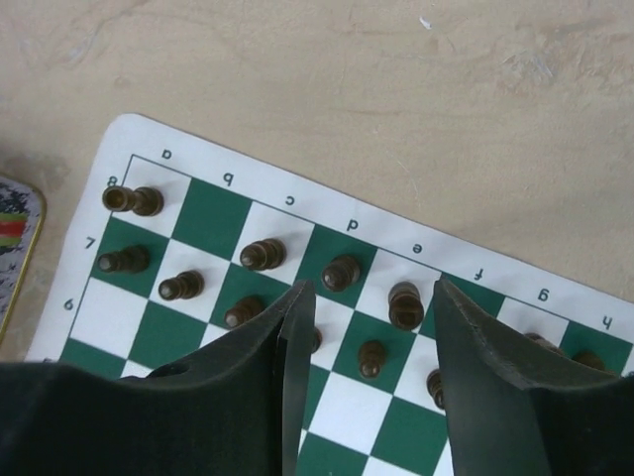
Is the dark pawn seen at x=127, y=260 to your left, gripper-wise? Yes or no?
Yes
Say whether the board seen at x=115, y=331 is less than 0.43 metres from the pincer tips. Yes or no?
Yes
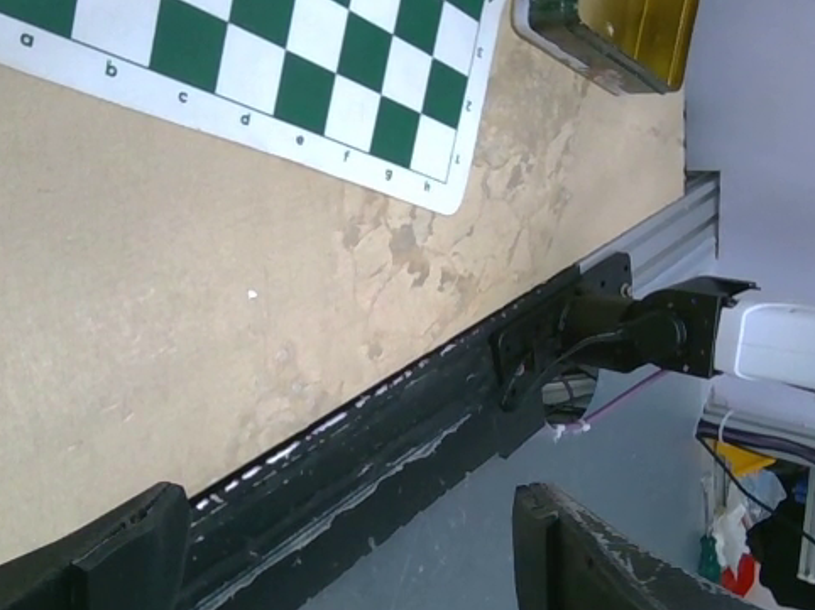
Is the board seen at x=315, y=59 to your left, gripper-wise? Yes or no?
Yes
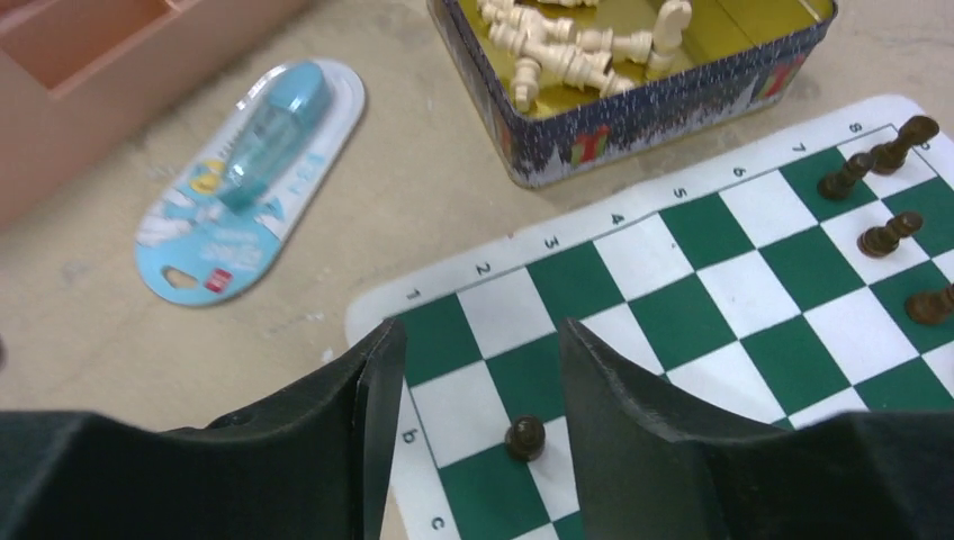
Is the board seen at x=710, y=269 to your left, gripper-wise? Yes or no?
No
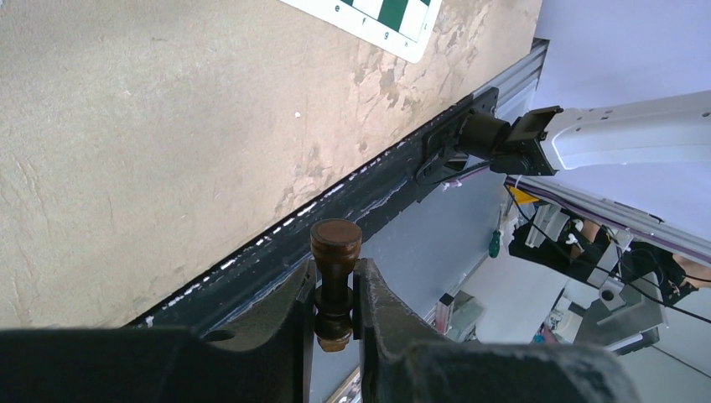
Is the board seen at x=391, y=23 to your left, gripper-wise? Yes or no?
No
